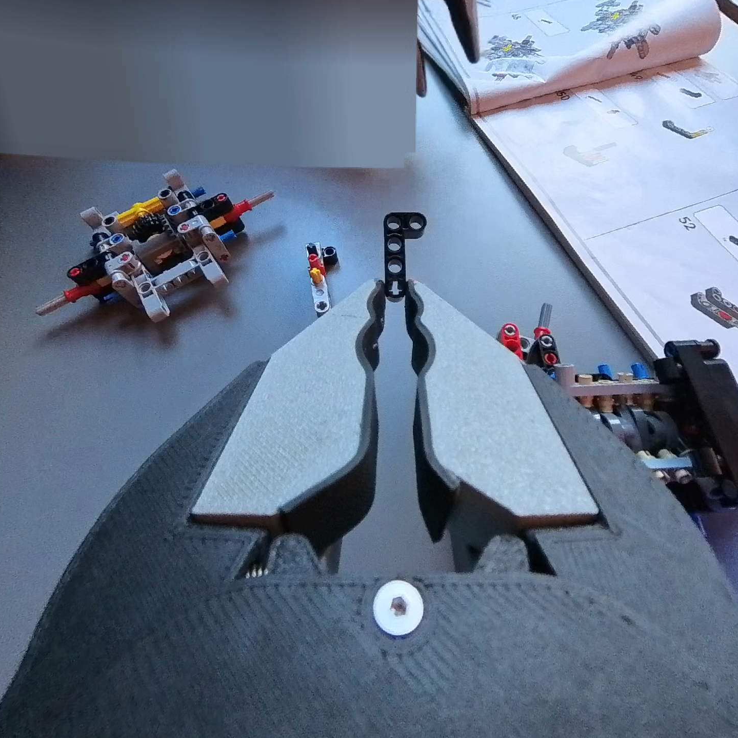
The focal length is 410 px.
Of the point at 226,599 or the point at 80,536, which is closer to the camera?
the point at 226,599

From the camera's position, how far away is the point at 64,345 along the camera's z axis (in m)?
0.226

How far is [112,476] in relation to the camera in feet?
0.642

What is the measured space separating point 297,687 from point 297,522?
0.023m

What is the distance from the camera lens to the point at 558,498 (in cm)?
6.7

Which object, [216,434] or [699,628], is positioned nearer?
[699,628]

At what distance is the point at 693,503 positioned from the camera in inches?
5.64

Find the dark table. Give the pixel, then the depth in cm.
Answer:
(38, 444), 20.5 cm

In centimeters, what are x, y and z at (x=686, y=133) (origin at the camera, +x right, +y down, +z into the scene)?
(20.9, -15.6, 24.1)

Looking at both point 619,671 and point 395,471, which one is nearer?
point 619,671

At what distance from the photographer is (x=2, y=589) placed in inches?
7.17

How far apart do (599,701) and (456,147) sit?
0.287 meters

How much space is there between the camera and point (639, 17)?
0.261m

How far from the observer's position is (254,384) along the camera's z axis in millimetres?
92

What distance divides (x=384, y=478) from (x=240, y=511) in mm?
119

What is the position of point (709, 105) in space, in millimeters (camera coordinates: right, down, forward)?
(235, -182, 249)

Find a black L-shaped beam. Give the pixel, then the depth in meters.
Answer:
[400,244], 0.146 meters

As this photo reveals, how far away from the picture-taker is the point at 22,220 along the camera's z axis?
269 mm

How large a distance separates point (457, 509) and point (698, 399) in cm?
11.5
